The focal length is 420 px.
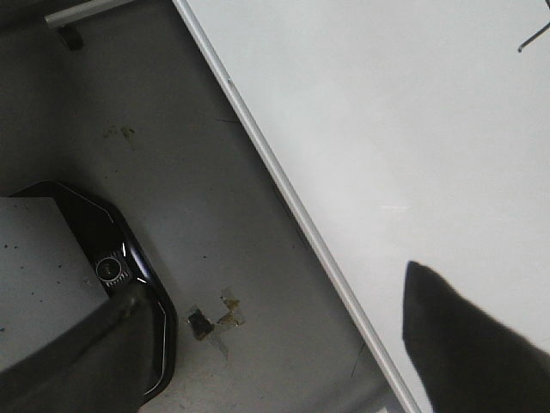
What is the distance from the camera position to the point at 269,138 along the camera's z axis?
456 mm

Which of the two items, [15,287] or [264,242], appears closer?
[15,287]

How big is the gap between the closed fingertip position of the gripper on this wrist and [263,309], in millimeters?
994

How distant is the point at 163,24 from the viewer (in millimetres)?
1197

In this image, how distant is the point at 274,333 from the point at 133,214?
46.4 centimetres

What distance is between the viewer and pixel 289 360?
106.2 centimetres

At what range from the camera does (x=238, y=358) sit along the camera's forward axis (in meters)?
1.042

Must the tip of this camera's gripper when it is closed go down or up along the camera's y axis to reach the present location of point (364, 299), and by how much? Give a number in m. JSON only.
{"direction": "down", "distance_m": 0.071}

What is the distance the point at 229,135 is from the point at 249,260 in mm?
345

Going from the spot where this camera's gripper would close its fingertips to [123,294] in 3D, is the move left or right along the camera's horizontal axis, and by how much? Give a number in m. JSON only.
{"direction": "left", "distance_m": 0.039}

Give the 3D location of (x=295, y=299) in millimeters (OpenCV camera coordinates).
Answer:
(59, 267, 1097)

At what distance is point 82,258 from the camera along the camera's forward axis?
32.82 inches

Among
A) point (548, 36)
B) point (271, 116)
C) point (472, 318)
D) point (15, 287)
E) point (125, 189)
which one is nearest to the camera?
point (472, 318)

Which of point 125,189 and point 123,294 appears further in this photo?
point 125,189

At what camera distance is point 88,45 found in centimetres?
114.1

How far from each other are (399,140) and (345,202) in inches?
3.23

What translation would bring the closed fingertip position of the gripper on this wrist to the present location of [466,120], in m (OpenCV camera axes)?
(0.144, -0.089, 0.208)

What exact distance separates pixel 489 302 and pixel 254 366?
0.803 m

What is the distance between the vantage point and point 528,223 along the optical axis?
1.027 ft

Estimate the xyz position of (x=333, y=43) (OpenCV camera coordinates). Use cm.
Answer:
(5.4, -13.6, 37.9)

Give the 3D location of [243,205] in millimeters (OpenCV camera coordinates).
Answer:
(-77, 23, 1128)

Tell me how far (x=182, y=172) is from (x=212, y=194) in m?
0.097

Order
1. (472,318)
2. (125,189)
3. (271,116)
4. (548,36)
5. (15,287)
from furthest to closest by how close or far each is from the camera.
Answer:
(125,189) → (15,287) → (271,116) → (548,36) → (472,318)

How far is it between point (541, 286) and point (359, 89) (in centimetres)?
21.1

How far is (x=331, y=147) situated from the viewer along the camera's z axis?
0.408m

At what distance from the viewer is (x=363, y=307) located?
1.408 ft

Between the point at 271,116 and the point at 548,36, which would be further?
the point at 271,116
